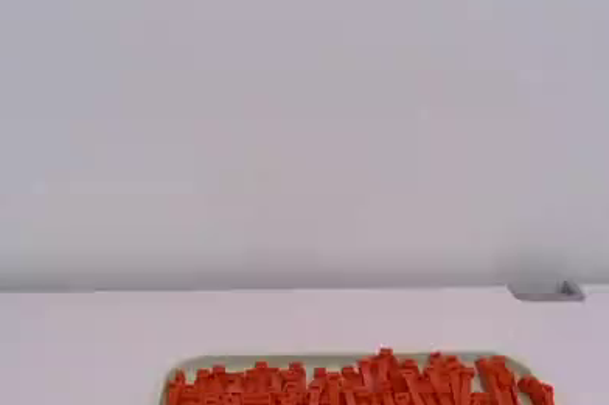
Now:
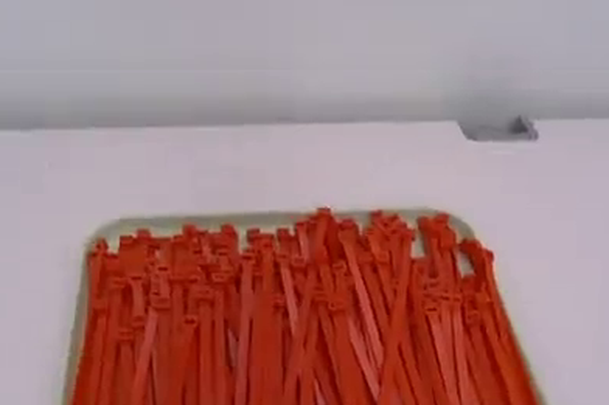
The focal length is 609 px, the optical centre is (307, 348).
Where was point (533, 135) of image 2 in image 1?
[581, 297]
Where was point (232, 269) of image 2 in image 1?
[300, 397]
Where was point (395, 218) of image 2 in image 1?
[453, 358]
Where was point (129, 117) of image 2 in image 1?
[209, 281]
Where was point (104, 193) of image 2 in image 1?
[184, 338]
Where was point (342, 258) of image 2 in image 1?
[405, 390]
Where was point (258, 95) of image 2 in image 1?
[324, 263]
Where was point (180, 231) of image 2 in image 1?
[253, 367]
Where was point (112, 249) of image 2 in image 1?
[189, 381]
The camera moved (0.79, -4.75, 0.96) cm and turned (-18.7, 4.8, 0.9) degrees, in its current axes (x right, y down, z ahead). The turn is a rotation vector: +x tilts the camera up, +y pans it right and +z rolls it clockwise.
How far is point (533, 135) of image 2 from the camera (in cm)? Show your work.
In image 1: (581, 297)
Lens distortion: small
Corrected for the turn = (581, 297) rotated by (18.7, -4.8, -0.9) degrees = (539, 85)
Shift in y = 85 - 135 = -50 px
Pixels from centre = 85 - 348 = -263 px
Depth = (focal length * move down - pixels from centre * move ahead) / shift = (609 * (-4.75) - (-263) * 0.96) / (-50) = (-2892.75 - (-252.48)) / (-50) = -2640.27 / (-50) = 52.8 cm
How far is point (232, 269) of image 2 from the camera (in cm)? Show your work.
In image 1: (300, 397)
Lens distortion: small
Corrected for the turn = (300, 397) rotated by (18.7, -4.8, -0.9) degrees = (247, 195)
Shift in y = 195 - 269 = -74 px
Pixels from centre = 195 - 348 = -153 px
Depth = (focal length * move down - pixels from centre * move ahead) / shift = (609 * (-4.75) - (-153) * 0.96) / (-74) = (-2892.75 - (-146.88)) / (-74) = -2745.87 / (-74) = 37.1 cm
